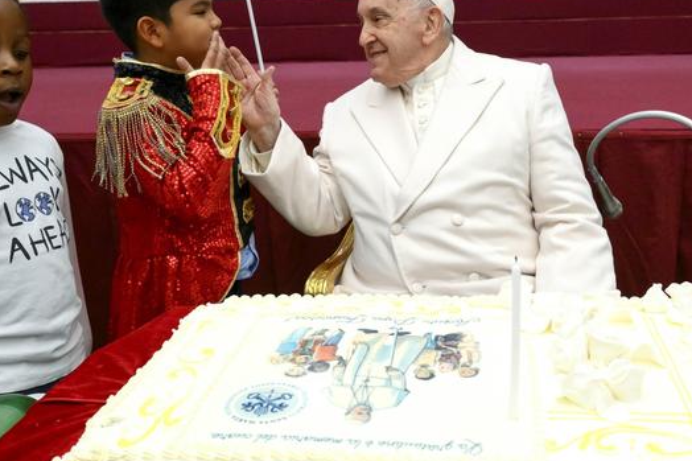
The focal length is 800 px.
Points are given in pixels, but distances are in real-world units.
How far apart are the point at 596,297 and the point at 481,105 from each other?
2.07ft

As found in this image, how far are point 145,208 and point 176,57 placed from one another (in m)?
0.36

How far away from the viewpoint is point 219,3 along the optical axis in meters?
3.52

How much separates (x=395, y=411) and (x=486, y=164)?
93 centimetres

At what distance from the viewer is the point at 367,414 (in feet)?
3.40

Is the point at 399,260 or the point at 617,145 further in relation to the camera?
the point at 617,145

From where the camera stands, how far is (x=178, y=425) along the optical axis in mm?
1066

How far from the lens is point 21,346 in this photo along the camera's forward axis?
5.78 ft

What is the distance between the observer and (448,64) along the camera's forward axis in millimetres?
1952

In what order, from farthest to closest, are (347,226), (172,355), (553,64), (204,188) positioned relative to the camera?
(553,64)
(347,226)
(204,188)
(172,355)

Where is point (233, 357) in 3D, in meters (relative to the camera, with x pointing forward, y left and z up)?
(1.26, 0.17, -0.20)

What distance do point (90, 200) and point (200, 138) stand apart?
2.99 feet

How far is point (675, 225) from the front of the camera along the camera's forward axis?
2.40 m

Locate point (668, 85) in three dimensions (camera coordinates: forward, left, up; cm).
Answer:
(275, -114, 51)

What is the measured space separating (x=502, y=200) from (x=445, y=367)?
2.62 ft

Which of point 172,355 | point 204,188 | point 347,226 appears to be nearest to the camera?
point 172,355

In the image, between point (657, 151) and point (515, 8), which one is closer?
point (657, 151)

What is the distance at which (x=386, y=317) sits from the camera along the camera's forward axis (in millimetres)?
1363

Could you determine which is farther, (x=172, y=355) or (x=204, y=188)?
(x=204, y=188)

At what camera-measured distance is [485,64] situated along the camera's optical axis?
195 cm

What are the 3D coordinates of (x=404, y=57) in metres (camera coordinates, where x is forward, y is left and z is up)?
(1.89, -0.14, 0.41)

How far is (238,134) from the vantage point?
1.83m

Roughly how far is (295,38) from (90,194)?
1.31m
